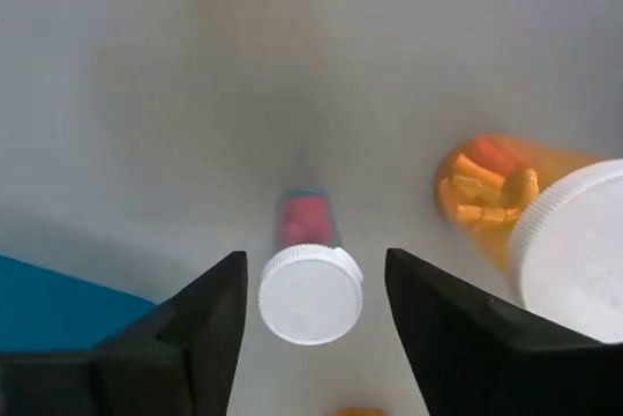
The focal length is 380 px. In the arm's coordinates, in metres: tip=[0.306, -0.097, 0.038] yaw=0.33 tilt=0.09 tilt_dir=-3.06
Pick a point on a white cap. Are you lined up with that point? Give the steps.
White cap: at (309, 301)
Where the gripper would land: (325, 269)
Error right in the image: about -0.004 m
Error up in the image: about -0.003 m
Image right, in the arm's axes = (cos(yaw), sin(yaw)) = (cos(0.33), sin(0.33)) = (0.946, 0.324)
Image up, in the arm's axes = (-sin(yaw), cos(yaw)) = (-0.324, 0.946)
Move = error right * image right + error up * image up = -0.004 * (0.946, 0.324) + (-0.003) * (-0.324, 0.946) = (-0.003, -0.004) m
Goal = tip + move = (0.306, -0.097) + (-0.003, -0.004) = (0.303, -0.101) m
Length of the move = sqrt((-0.003)^2 + (-0.004)^2) = 0.005 m
Lined up (within 0.02 m)? 0.005 < 0.02, so yes
